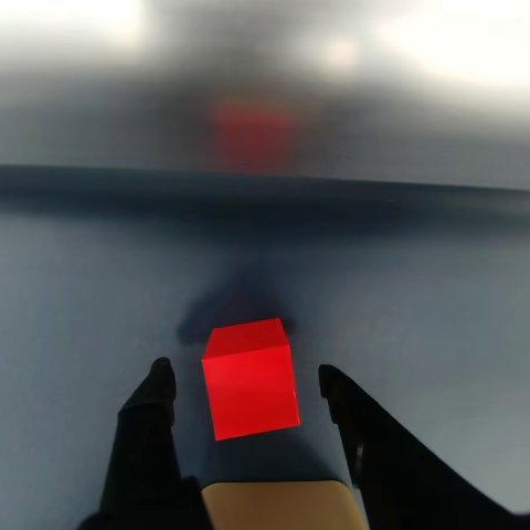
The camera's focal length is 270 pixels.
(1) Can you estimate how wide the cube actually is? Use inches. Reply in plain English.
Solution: I'd say 1.3 inches.
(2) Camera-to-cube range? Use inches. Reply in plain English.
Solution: The cube sits about 4.1 inches away.
